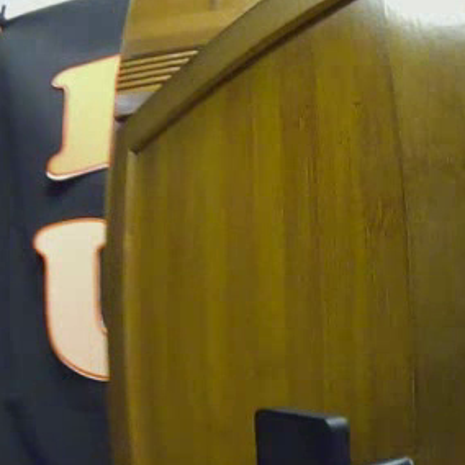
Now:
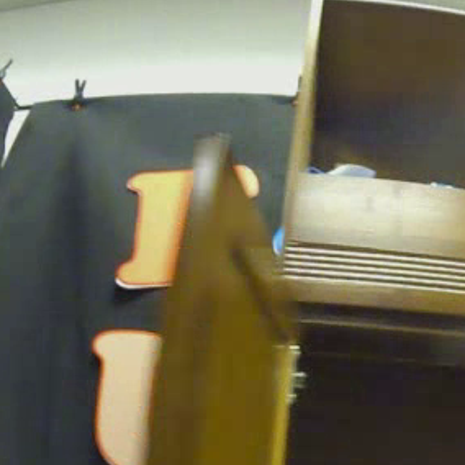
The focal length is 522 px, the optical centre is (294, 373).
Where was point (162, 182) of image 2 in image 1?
[88, 72]
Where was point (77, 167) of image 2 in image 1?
[5, 81]
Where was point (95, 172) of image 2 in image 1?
[21, 81]
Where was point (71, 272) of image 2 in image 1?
[8, 177]
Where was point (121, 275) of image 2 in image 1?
[52, 169]
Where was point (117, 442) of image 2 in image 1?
[72, 342]
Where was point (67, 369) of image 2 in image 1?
[17, 274]
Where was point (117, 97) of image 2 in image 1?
[37, 11]
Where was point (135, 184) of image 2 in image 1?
[60, 81]
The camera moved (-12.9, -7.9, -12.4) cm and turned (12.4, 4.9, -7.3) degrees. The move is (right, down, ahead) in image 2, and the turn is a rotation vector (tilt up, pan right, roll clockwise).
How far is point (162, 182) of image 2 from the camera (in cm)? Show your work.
Same point in image 1: (88, 72)
Lens distortion: too large to triangulate
Depth ≈ 105.1 cm
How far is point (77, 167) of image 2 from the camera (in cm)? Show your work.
Same point in image 1: (5, 81)
Lens distortion: too large to triangulate
Depth ≈ 108.7 cm
